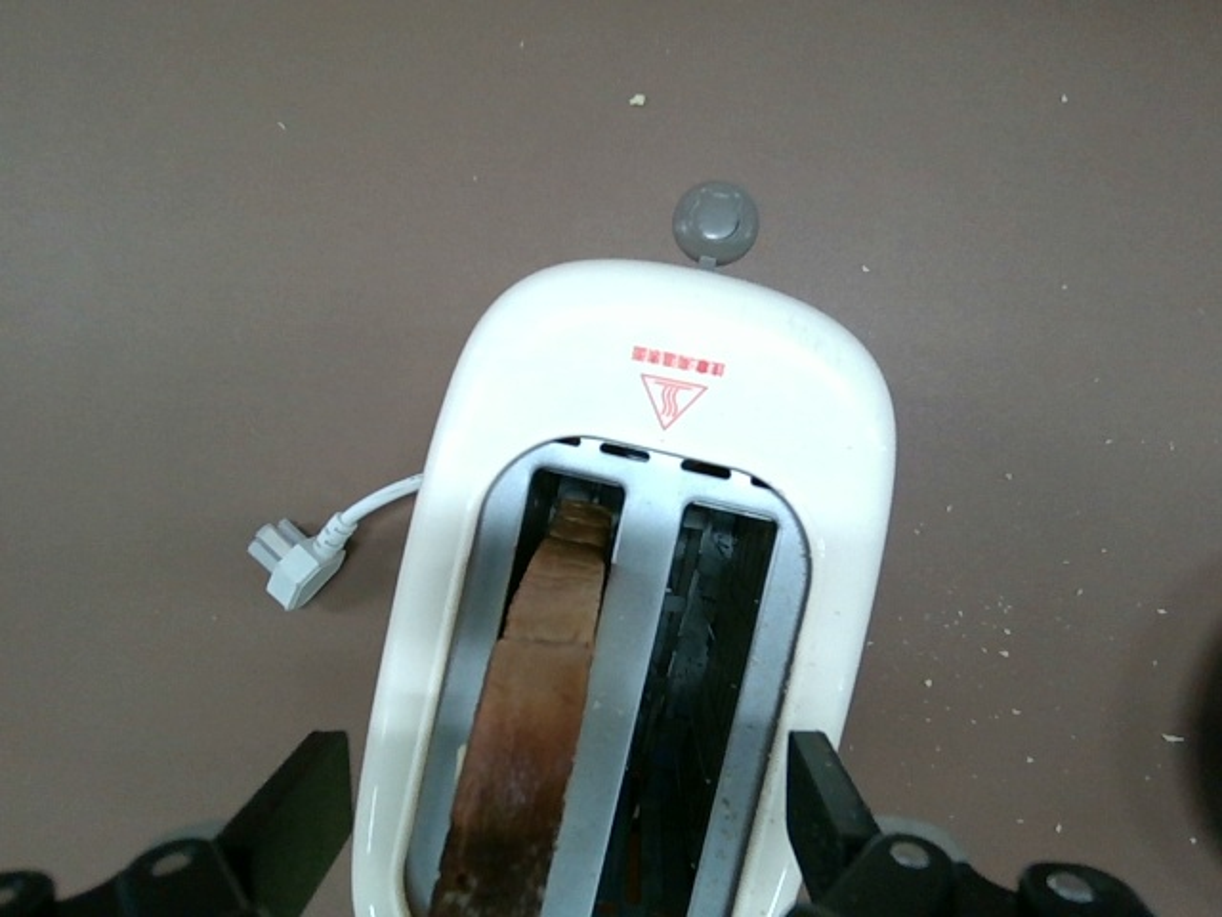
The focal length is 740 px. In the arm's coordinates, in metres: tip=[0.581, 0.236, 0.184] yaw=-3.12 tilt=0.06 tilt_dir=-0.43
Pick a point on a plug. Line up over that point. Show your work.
Plug: pixel (298, 564)
Spot straight below the gripper: (570, 746)
Error right in the picture ≈ -0.145 m
Error up in the picture ≈ 0.009 m
Picture right, in the arm's axes = (cos(yaw), sin(yaw)) = (cos(-3.12), sin(-3.12)) = (-1.000, -0.022)
Picture up, in the arm's axes = (-sin(yaw), cos(yaw)) = (0.022, -1.000)
Move = error right × picture right + error up × picture up = -0.145 × (-1.000, -0.022) + 0.009 × (0.022, -1.000) = (0.145, -0.006) m
New position = tip + move = (0.581, 0.236) + (0.145, -0.006) = (0.726, 0.230) m
Distance to move = √(0.145² + (-0.006)²) = 0.145 m
Already lined up (within 0.02 m)? 0.145 ≥ 0.02, so no
